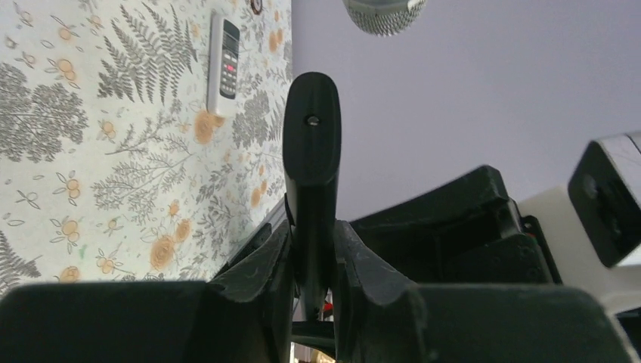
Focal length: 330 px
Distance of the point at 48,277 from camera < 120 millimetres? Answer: nope
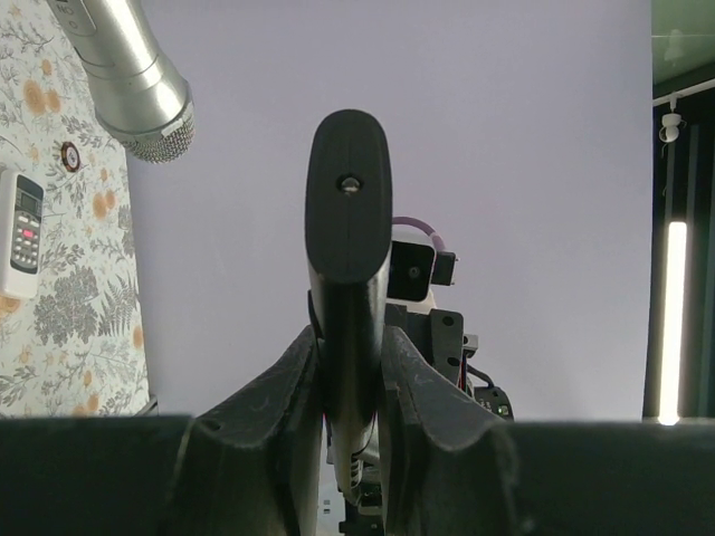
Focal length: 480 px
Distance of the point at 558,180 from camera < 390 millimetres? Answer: nope
